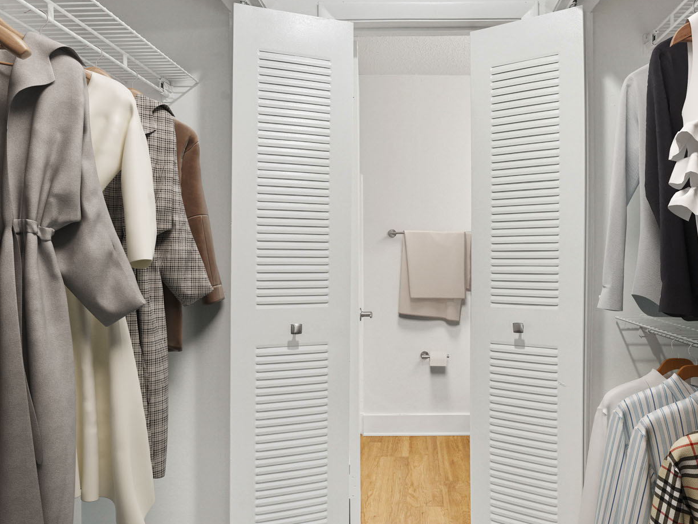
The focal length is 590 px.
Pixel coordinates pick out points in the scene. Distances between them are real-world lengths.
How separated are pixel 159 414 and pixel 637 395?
4.21 feet

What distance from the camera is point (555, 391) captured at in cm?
182

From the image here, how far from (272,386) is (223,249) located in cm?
52

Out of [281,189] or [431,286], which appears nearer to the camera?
[281,189]

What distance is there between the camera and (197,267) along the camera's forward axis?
5.84ft

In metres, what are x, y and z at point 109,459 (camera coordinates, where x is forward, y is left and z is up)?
(1.31, 0.50, -0.42)

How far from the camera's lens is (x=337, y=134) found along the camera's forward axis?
197 centimetres

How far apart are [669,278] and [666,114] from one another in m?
0.35

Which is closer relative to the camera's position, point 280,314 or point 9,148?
point 9,148

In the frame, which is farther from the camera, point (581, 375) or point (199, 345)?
point (199, 345)

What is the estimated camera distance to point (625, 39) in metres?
1.90

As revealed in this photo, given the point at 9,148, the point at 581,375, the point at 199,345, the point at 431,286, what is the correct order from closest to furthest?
the point at 9,148, the point at 581,375, the point at 199,345, the point at 431,286

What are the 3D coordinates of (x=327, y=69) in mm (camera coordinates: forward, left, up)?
(1967, 67, 641)

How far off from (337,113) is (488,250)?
2.25ft

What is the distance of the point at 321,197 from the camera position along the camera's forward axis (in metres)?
1.96

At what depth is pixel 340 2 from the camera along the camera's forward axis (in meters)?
2.08

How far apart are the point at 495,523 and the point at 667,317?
88cm

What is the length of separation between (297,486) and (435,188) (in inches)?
89.3

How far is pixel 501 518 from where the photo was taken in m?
1.91

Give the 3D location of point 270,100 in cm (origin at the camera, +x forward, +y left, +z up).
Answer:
(192, 24, 52)

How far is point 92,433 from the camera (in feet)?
4.17

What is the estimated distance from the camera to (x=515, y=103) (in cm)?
188

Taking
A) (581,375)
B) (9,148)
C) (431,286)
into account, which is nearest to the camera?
(9,148)
